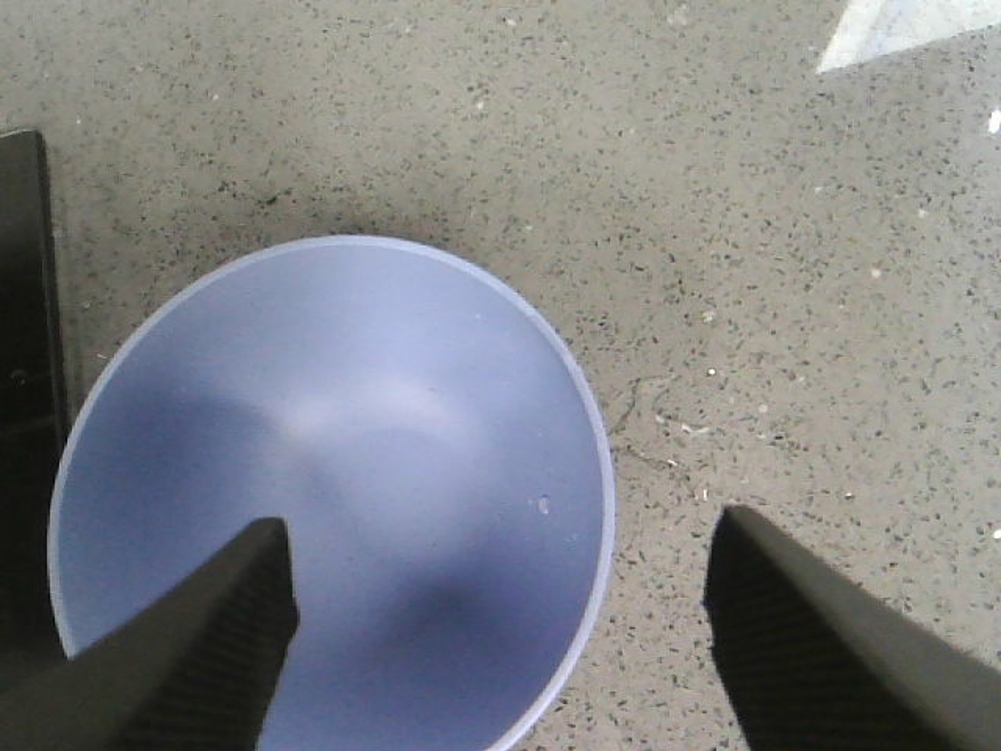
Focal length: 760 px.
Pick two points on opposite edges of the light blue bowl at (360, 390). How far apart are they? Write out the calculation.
True size: about 15.4 cm
Opposite edges: (55, 493), (612, 493)
Size in the image = 612 - 55 = 557 px
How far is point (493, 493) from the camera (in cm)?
26.0
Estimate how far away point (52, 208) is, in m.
0.325
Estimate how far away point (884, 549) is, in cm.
25.9
